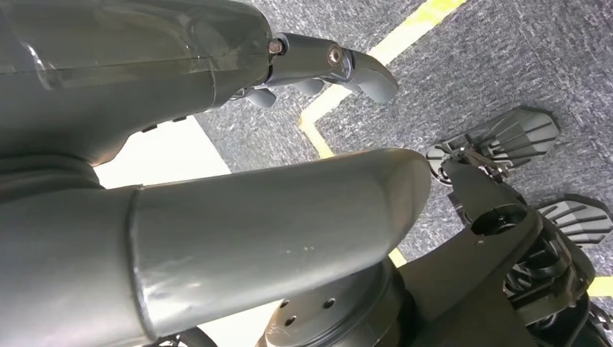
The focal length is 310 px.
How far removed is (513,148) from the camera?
0.567 m

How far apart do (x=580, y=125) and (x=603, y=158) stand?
0.069 meters

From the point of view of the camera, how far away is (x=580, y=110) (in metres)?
0.507

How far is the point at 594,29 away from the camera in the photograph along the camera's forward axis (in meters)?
0.459

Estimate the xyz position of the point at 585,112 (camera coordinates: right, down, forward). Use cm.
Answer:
(45.6, -10.4, 50.5)

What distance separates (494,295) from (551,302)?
0.047 m

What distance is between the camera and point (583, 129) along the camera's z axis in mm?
517

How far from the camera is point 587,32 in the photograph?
0.464 meters

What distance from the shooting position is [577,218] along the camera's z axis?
571 mm

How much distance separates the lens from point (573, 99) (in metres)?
0.506

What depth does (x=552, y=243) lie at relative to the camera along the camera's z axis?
238 millimetres

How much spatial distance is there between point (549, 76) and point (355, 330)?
0.554 meters

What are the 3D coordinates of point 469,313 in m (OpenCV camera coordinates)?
(0.108, 0.091, 0.205)

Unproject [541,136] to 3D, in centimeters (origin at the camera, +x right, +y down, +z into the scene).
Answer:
(40.8, -6.8, 53.8)

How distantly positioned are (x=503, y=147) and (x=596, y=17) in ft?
0.732

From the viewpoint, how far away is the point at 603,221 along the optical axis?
552 mm
